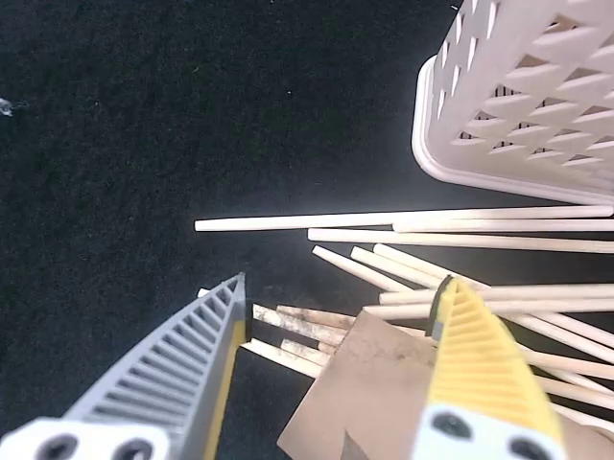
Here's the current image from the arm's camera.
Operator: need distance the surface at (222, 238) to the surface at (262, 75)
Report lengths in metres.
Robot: approximately 0.089 metres
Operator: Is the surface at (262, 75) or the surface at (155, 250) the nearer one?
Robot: the surface at (155, 250)
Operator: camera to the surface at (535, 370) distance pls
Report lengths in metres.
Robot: approximately 0.190 metres
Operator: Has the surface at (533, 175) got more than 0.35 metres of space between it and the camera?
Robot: no
